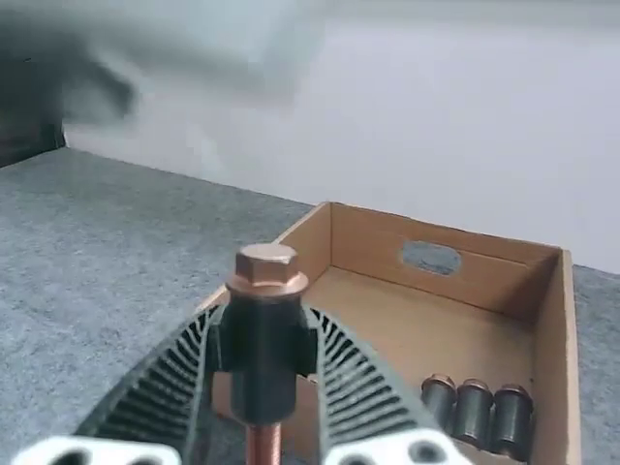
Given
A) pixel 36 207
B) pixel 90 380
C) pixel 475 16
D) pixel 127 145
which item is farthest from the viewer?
pixel 127 145

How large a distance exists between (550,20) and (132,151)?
0.545 metres

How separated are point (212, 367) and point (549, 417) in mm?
173

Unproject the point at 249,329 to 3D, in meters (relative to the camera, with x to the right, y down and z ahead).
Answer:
(-0.017, 0.025, 0.110)

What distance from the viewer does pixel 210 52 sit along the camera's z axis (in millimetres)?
515

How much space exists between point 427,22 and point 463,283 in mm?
236

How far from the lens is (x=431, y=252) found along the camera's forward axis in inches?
16.95

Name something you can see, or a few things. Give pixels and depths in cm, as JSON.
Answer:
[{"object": "sleeve", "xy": [254, 372], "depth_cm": 11.4}]

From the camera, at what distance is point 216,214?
51.6 centimetres

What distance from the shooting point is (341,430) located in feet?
0.265

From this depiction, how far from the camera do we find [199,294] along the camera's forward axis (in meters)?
0.372

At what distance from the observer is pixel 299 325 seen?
115 mm

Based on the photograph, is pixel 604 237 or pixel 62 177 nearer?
pixel 604 237

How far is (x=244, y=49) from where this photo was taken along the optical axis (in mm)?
492

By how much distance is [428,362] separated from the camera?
0.283 meters

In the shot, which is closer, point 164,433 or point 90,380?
point 164,433

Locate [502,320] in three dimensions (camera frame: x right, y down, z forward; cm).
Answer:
(13.6, 6.4, 32.2)
